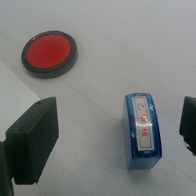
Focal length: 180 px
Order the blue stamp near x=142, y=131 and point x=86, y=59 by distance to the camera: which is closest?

blue stamp near x=142, y=131

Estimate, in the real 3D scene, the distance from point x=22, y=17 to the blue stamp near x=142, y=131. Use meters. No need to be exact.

0.26

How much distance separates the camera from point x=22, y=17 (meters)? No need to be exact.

0.28

